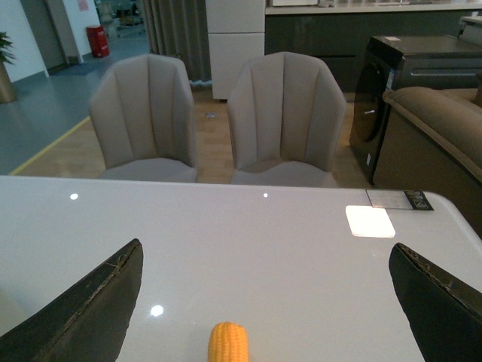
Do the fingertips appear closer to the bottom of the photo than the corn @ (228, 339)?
no
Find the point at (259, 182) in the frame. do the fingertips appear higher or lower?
lower
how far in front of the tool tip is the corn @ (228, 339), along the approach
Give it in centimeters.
14.2 centimeters
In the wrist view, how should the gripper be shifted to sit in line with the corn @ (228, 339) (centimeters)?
left 2.4 centimeters, down 27.3 centimeters
